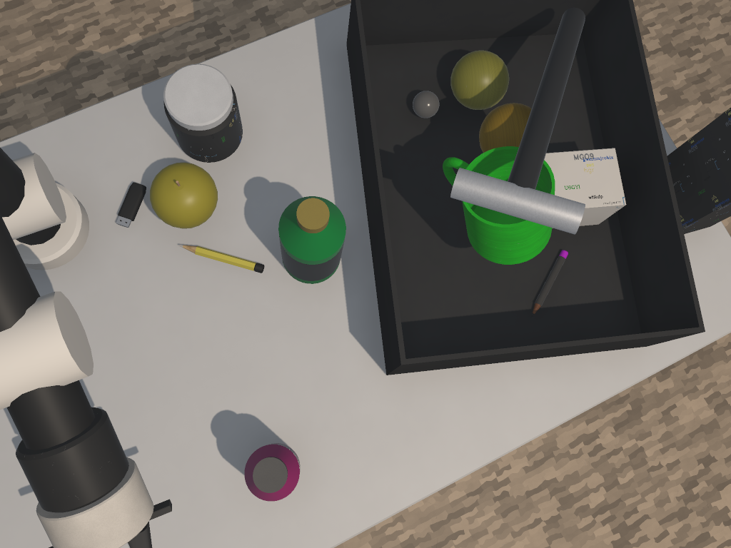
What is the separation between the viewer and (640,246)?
2.573 feet

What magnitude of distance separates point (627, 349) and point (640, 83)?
292 mm

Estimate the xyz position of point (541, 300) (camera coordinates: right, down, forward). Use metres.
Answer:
(0.197, 0.029, 0.791)

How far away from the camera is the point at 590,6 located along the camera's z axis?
82.5 cm

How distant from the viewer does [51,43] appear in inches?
64.94

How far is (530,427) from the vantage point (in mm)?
770

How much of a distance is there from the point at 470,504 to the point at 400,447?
0.828m

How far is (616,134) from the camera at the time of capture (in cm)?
81.6

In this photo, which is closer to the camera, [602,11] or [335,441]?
[335,441]

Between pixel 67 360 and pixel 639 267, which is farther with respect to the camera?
pixel 639 267

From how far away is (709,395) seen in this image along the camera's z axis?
62.91 inches

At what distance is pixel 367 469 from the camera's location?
746 mm

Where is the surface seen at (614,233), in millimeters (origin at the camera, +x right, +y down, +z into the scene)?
(292, -47, 825)

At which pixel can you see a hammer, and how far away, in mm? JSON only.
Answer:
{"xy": [533, 148], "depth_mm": 629}

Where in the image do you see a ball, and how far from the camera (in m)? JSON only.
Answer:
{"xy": [480, 80], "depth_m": 0.786}

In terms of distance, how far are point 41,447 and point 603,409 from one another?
130.6 cm

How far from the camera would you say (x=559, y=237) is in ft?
2.685

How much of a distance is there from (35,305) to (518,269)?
1.664 feet

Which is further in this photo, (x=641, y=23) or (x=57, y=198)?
(x=641, y=23)
